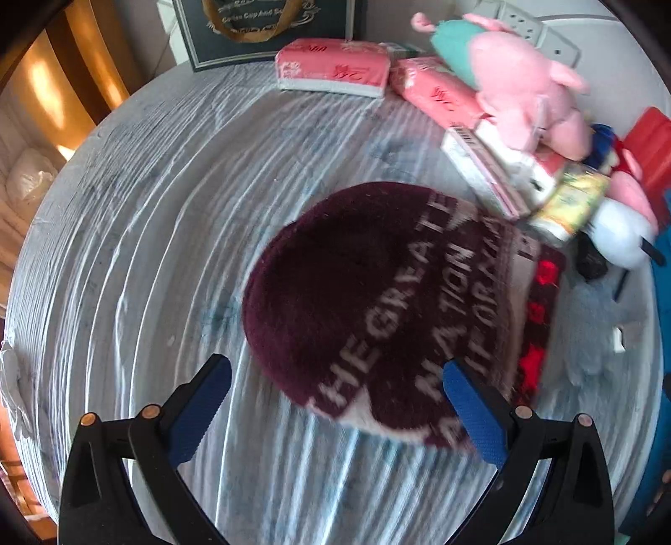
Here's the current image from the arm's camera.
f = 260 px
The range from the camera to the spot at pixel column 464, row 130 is 16.1 cm.
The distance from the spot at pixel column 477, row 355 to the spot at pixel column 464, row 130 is 17.0 cm.
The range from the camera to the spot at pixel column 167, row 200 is 16.2 cm.
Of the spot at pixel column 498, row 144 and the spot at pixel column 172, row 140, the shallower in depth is the spot at pixel column 498, row 144.
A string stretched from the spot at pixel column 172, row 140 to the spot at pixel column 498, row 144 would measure 29.2 cm.
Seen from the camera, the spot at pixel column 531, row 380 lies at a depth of 10.3 cm.
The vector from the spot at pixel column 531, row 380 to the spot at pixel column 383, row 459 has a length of 9.1 cm.
